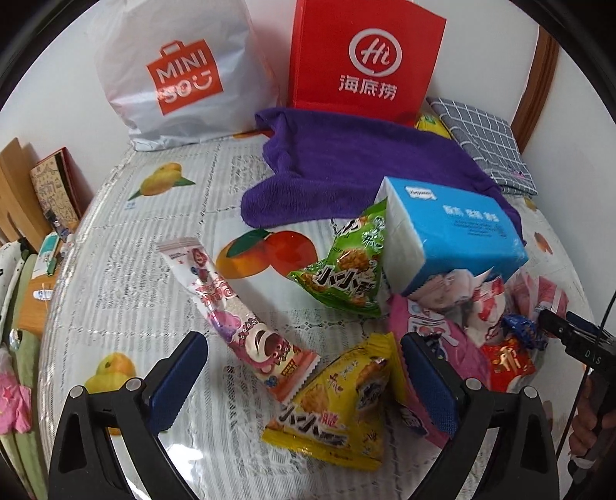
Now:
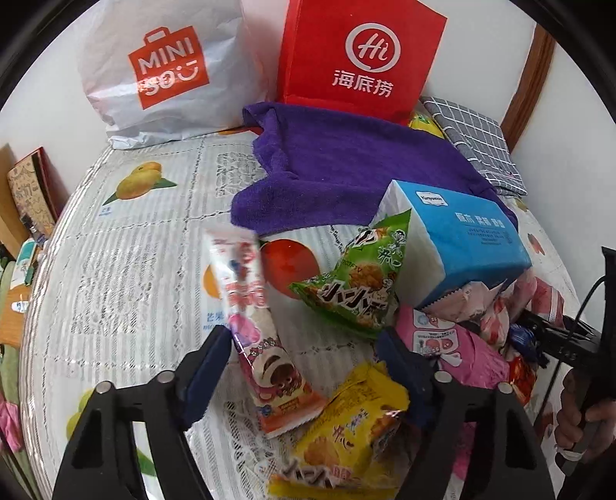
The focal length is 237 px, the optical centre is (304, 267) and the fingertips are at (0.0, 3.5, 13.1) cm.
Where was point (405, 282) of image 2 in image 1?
[394, 270]
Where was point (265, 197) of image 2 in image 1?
[270, 194]
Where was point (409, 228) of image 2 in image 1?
[391, 217]
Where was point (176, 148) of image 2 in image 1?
[195, 150]
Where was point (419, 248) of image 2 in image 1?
[403, 237]
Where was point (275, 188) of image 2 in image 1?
[279, 186]
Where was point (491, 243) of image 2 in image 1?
[479, 235]
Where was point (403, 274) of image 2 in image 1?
[392, 262]
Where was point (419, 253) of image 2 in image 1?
[404, 242]
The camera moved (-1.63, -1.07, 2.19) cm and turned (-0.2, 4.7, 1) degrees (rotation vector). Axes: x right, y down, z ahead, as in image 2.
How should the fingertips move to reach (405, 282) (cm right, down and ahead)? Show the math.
Match in image 1: (394, 270)
Lens distortion: small
Without the rotation = (394, 270) rotated by (0.2, -4.7, -1) degrees = (372, 268)
Parallax in x = 372 − 405 = -33 px
Pixels from centre = 372 − 304 = 68 px
Depth = (focal length × move right − pixels from centre × move ahead) / parallax = (237 × (-1.63) − 68 × 2.19) / (-33) = (-386.31 − 148.92) / (-33) = -535.23 / (-33) = 16.2 cm
Right of the camera ≈ 7.4 cm
Down from the camera ≈ 1.1 cm
From the fingertips = (right, down, depth) − fingertips = (7.4, 1.1, 16.2) − (0.0, 3.5, 13.1) = (7.4, -2.4, 3.1) cm
Between the fingers? no
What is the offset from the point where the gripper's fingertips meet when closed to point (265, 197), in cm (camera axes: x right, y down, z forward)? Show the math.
Match in image 1: (270, 194)
Lens distortion: small
Without the rotation = (270, 194) rotated by (0.2, -4.7, -1) degrees = (249, 193)
Parallax in x = 249 − 265 = -16 px
Pixels from centre = 249 − 304 = -55 px
Depth = (focal length × move right − pixels from centre × move ahead) / parallax = (237 × (-1.63) − (-55) × 2.19) / (-16) = (-386.31 − (-120.45)) / (-16) = -265.86 / (-16) = 16.6 cm
Right of the camera ≈ -2.8 cm
Down from the camera ≈ -5.1 cm
From the fingertips = (right, down, depth) − fingertips = (-2.8, -5.1, 16.6) − (0.0, 3.5, 13.1) = (-2.8, -8.6, 3.5) cm
Between the fingers? no
